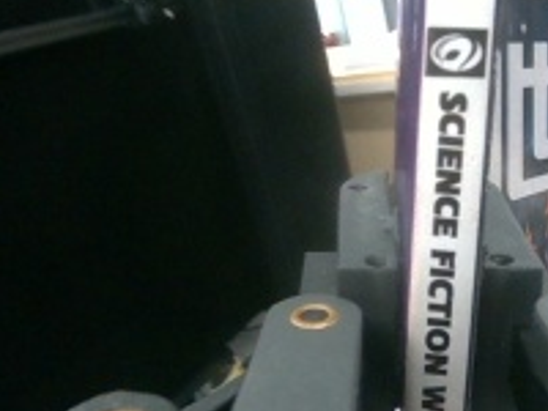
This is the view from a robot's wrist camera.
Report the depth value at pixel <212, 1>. about 54.9 inches
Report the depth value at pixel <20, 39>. about 47.3 inches
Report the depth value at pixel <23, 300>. about 50.6 inches
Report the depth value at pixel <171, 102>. about 58.3 inches
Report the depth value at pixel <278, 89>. about 56.8 inches
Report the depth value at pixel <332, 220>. about 60.6 inches
